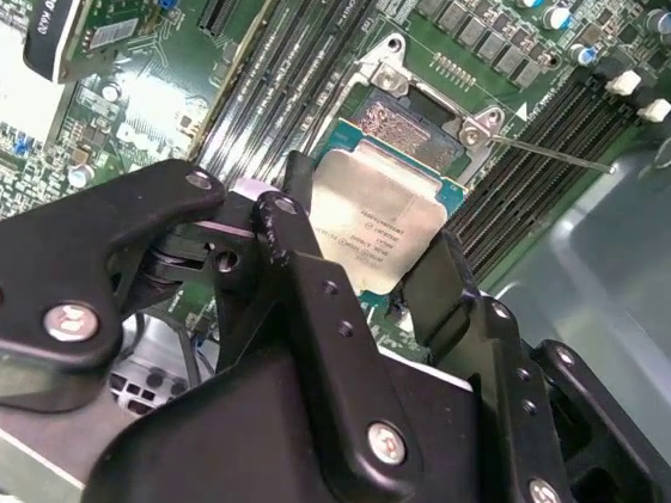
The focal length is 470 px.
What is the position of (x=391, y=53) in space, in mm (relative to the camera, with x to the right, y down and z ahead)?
(24, -85, 199)

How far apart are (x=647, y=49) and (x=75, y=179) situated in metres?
0.27

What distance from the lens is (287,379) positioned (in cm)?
7.2

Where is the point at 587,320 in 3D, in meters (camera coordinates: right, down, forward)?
(0.107, 0.029, 0.199)

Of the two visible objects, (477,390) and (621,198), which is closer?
(477,390)

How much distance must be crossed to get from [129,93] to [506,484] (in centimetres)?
21.0

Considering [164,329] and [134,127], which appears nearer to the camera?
[134,127]

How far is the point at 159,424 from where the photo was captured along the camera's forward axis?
0.189 ft

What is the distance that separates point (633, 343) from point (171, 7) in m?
0.22

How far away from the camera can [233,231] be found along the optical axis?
0.341 feet

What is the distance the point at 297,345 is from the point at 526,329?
18.2 centimetres

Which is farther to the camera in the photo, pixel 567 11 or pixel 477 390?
pixel 567 11

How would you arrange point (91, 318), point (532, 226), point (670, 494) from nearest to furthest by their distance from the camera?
point (91, 318) < point (670, 494) < point (532, 226)

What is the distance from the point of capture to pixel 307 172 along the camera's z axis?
135 millimetres

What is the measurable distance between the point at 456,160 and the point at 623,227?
0.08m

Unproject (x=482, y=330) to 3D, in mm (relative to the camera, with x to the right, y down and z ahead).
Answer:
(34, 18, 109)

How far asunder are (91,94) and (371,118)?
0.412ft

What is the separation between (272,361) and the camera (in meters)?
0.07

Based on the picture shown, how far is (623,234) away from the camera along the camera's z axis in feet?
0.68

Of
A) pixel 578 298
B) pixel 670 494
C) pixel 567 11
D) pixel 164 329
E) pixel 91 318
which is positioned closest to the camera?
pixel 91 318

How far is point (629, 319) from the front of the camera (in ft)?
0.60

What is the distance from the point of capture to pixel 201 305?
26.9 centimetres

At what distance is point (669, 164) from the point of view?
0.20 m
